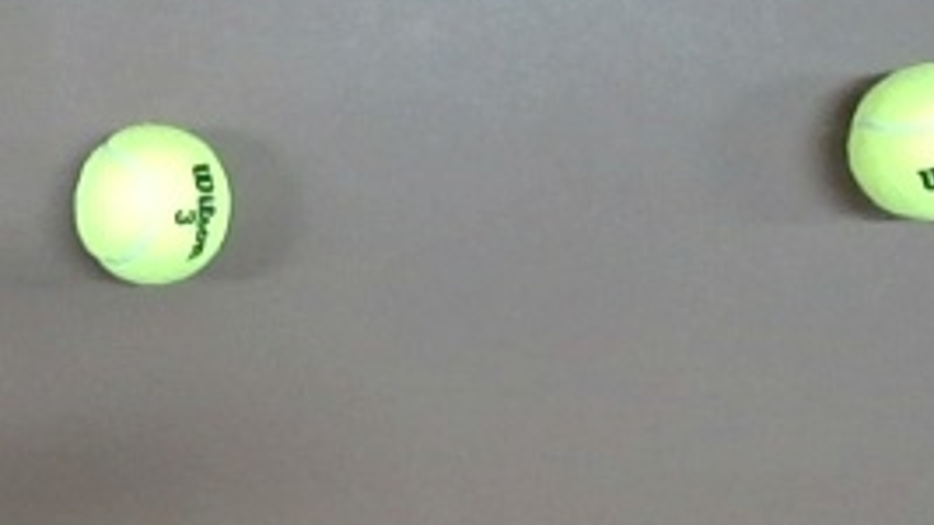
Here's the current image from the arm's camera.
Input: Would a gripper starting at the right edge of the image have less or more risk of hitting the tennis ball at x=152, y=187 than one at the left edge?
Output: less
Input: Suppose you stand behind the camera facing the same way. Which shoulder, right or left, is the tennis ball farther from?
Output: right
